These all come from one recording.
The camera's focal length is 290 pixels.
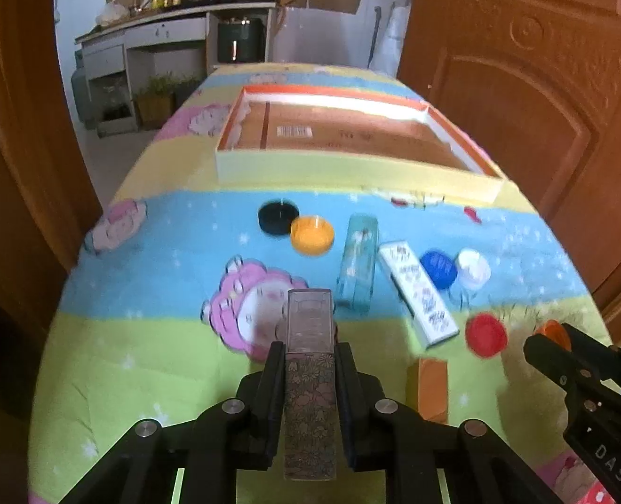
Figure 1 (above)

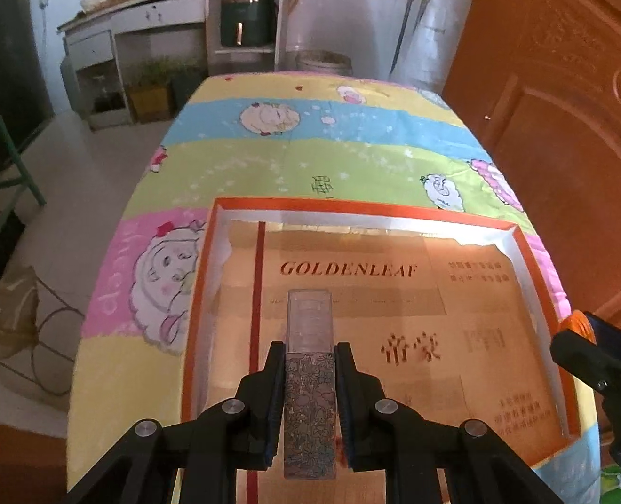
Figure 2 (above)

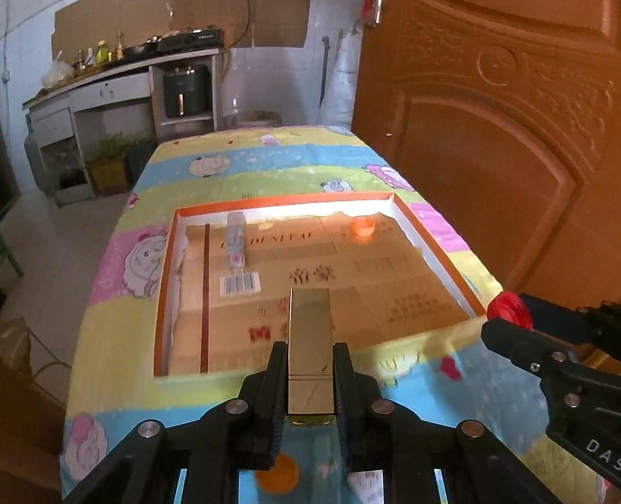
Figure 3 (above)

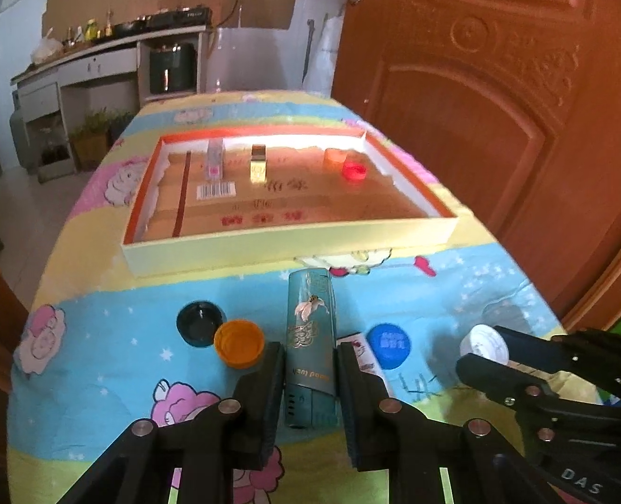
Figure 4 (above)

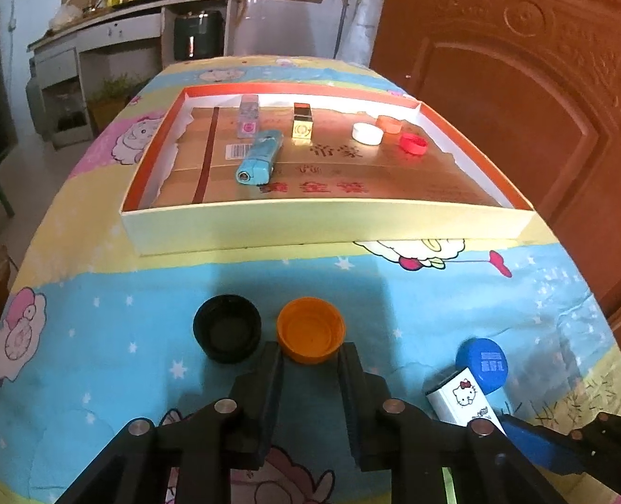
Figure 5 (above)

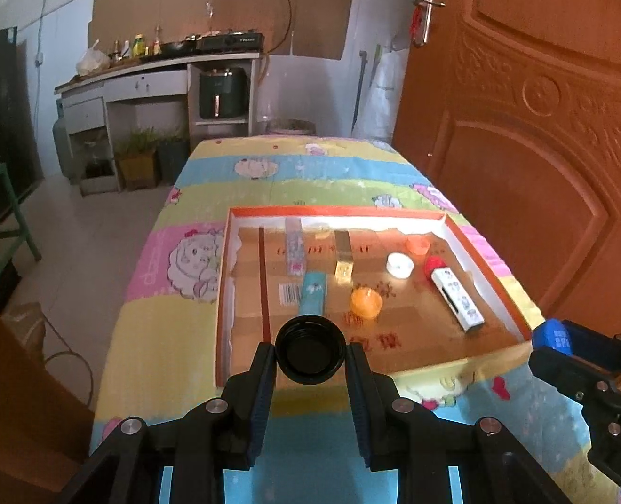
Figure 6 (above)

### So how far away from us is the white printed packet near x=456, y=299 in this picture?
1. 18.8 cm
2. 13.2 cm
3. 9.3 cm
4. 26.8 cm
4

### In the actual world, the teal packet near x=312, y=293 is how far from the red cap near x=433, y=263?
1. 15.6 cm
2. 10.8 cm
1

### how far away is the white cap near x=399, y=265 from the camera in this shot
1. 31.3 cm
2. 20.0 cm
1

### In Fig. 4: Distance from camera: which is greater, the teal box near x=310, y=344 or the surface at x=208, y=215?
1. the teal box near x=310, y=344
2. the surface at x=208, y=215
2

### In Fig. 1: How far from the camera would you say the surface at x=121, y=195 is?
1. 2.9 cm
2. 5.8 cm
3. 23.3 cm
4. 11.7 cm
3

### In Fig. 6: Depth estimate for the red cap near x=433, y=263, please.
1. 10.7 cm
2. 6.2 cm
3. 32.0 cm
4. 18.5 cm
3

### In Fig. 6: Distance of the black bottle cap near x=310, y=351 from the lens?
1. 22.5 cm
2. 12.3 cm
2

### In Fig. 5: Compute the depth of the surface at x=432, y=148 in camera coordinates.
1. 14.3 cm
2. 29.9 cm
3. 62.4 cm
2

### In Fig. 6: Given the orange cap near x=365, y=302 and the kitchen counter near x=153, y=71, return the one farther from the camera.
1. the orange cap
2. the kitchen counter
2

